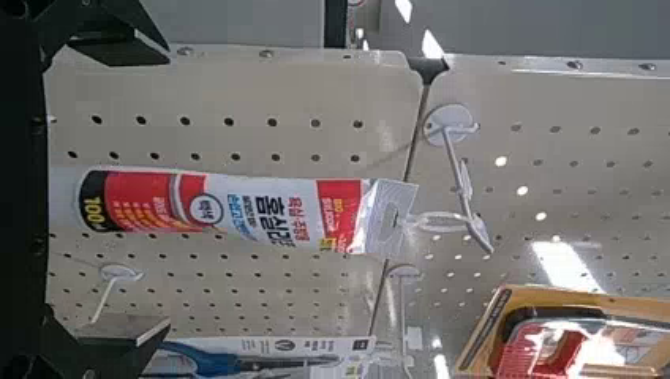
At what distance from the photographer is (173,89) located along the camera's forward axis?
21.2 cm

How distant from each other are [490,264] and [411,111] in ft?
0.666

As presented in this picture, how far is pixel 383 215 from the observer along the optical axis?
0.529ft

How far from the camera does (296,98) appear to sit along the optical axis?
219 mm

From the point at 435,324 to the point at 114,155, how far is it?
38.8cm

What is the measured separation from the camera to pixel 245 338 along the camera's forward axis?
0.886ft

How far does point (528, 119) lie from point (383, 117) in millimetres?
100

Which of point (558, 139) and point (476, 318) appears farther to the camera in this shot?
point (476, 318)

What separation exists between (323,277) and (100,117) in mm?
234

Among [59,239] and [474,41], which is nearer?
[474,41]

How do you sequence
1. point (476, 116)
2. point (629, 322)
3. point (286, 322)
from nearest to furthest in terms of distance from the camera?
point (476, 116), point (629, 322), point (286, 322)

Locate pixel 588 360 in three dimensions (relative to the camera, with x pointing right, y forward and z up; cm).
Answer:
(23.0, 31.1, -15.4)

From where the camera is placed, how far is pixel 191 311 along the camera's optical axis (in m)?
0.389

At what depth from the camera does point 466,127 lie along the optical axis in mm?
233

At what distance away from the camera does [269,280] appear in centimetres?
35.1

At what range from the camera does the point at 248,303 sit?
0.380 metres

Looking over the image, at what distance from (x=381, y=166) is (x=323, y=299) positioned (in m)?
0.190

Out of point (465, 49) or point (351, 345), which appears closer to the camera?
point (465, 49)

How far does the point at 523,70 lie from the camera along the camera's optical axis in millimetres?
214

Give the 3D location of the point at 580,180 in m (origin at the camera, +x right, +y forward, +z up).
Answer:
(0.195, 0.272, 0.010)

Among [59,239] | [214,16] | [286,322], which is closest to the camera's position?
[214,16]

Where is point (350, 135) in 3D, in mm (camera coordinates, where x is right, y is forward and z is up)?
(9, 238, 41)

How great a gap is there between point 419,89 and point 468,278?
8.98 inches
